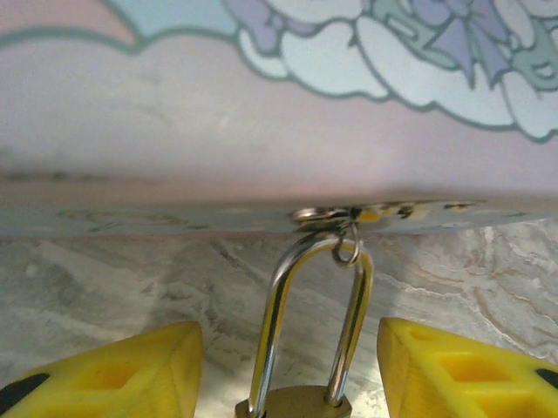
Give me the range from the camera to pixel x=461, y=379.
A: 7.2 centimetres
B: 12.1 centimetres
A

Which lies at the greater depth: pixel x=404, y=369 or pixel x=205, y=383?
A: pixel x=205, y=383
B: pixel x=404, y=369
A

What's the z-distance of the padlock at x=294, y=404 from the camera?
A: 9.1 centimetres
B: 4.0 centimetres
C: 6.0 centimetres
A

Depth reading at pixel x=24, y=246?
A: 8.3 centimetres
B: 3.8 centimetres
A

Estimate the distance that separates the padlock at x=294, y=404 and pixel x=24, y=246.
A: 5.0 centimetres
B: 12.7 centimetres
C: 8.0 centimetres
C

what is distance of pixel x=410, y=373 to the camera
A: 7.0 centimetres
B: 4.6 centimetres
A

